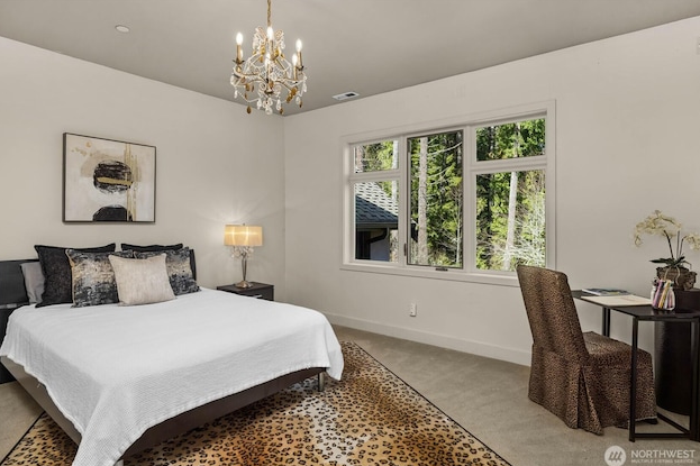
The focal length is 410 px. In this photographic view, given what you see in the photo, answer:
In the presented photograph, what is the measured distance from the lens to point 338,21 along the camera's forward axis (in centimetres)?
300

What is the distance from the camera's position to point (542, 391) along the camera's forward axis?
2.82 m

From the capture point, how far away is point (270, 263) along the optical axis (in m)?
5.38

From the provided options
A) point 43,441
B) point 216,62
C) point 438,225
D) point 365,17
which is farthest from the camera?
point 438,225

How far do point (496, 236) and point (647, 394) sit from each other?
1.80 metres

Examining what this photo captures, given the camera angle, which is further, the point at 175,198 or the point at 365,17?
the point at 175,198

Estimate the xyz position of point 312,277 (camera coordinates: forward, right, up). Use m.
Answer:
(5.31, -0.48, -0.58)

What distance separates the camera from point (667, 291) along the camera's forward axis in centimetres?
246

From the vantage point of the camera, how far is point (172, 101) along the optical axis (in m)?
4.31

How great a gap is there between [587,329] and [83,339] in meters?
3.62

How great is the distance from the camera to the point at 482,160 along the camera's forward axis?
13.4ft

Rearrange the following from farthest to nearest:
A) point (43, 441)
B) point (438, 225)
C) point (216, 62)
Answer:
1. point (438, 225)
2. point (216, 62)
3. point (43, 441)

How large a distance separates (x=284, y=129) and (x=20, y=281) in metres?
3.40

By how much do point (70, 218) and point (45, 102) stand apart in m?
0.98

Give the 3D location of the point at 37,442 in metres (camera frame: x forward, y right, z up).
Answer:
(2.32, -1.76, -1.18)

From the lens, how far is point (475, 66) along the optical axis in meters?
3.84

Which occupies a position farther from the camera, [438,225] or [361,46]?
[438,225]

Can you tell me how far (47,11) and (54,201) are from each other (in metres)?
1.48

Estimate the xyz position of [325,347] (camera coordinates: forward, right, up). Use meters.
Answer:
(2.97, -0.18, -0.82)

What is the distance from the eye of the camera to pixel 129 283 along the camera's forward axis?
325 cm

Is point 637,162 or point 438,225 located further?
point 438,225

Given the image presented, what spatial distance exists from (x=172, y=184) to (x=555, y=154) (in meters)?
3.70

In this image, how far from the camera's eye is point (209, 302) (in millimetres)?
3358
